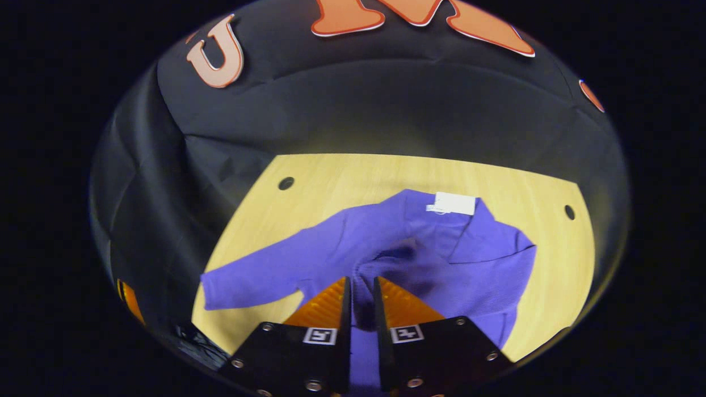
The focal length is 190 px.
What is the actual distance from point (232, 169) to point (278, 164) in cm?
18.9

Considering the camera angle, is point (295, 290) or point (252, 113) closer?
point (295, 290)

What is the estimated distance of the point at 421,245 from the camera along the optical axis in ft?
0.971

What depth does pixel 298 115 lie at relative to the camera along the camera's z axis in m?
0.376

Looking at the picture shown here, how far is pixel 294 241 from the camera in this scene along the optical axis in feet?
1.194

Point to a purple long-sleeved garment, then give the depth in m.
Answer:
[444,250], 0.287 m

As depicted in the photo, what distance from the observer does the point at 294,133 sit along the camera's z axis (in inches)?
17.37

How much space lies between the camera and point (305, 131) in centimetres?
42.7

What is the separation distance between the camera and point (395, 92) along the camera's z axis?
10.63 inches

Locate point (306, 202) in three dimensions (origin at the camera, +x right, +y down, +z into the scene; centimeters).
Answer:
(-11.5, 1.0, 44.5)

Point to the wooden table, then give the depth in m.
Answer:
(343, 176), 0.482 m

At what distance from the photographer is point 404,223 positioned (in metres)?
0.336

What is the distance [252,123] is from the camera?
0.418 metres

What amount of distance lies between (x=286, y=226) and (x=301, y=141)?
261 millimetres

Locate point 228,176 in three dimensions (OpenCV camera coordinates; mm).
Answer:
(-484, -101, 591)

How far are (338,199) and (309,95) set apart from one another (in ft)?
0.909

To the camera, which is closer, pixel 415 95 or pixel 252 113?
pixel 415 95

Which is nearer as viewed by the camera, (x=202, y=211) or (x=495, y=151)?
(x=495, y=151)

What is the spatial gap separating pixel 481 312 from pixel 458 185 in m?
0.321
